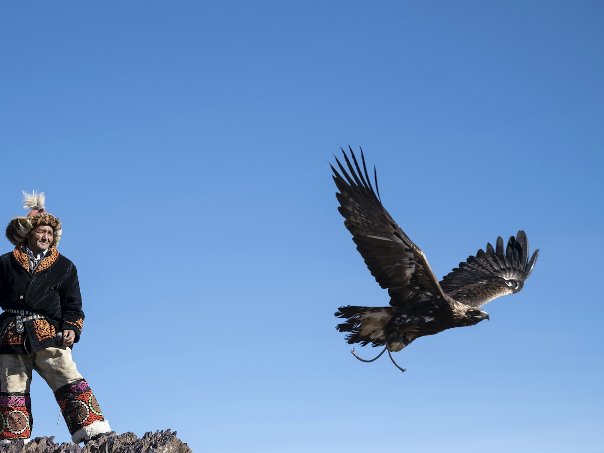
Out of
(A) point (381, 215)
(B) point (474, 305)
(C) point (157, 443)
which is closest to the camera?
(C) point (157, 443)

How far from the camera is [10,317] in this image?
4.67 m

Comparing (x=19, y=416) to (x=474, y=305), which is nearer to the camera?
(x=19, y=416)

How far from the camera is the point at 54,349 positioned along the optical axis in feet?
15.3

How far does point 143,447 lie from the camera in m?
4.20

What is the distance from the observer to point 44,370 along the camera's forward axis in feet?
15.4

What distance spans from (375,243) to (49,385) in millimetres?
3416

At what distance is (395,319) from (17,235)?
12.3ft

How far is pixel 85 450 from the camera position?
3.97 metres

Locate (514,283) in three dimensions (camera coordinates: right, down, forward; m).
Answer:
(3.17, 0.86, 9.42)

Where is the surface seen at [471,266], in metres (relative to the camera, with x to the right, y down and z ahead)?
(2.70, 0.64, 10.06)

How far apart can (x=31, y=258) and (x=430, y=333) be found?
13.0 ft

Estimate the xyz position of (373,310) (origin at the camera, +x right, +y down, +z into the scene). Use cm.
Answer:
(76, 89, 662)

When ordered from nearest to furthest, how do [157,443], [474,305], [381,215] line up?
1. [157,443]
2. [381,215]
3. [474,305]

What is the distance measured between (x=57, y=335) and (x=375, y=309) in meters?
3.25

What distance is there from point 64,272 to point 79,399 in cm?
100

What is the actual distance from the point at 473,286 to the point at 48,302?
6.35 m

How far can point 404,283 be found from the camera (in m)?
6.57

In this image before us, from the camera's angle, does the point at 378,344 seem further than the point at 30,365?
Yes

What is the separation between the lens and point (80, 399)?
15.1ft

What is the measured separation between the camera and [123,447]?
4211 millimetres

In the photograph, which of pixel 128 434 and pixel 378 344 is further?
pixel 378 344

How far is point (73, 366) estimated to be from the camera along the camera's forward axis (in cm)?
472
